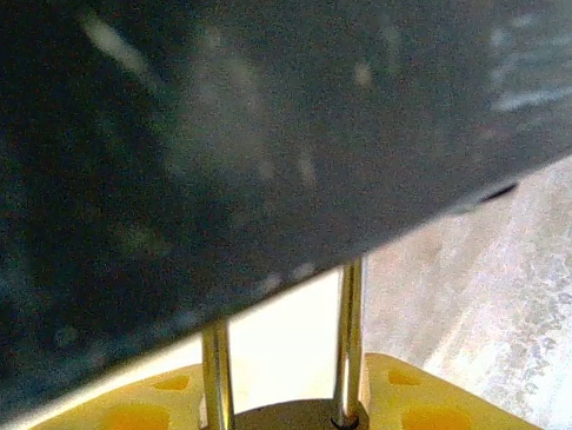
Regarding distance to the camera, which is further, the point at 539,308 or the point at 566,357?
the point at 566,357

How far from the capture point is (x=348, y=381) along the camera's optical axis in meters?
0.079

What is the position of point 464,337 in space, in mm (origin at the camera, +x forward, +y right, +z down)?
(267, 102, 70)

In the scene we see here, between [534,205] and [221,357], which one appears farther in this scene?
[534,205]

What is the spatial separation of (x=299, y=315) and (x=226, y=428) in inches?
3.39

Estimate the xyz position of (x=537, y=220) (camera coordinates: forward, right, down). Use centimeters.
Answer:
(30.4, 16.4, 0.4)

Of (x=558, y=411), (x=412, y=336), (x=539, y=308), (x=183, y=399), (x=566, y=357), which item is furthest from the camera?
(x=558, y=411)

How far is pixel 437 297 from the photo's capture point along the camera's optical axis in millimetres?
229

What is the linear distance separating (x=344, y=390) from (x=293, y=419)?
10 millimetres

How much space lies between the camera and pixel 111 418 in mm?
69

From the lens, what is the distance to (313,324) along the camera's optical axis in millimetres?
166

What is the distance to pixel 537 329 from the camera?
0.369 m

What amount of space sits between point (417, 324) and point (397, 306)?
2.6cm

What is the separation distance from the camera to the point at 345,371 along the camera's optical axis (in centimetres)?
8.1

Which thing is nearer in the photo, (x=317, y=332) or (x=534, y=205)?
(x=317, y=332)

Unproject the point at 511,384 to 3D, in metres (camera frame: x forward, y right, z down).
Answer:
(0.358, 0.173, 0.130)

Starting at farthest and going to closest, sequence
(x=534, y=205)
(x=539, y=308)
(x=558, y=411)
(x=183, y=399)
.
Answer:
(x=558, y=411)
(x=539, y=308)
(x=534, y=205)
(x=183, y=399)

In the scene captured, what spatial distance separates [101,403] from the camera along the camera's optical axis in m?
0.071

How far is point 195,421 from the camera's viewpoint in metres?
0.067

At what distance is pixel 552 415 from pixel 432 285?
458mm

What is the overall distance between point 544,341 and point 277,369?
32.8 centimetres

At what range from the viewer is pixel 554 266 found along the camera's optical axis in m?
0.360
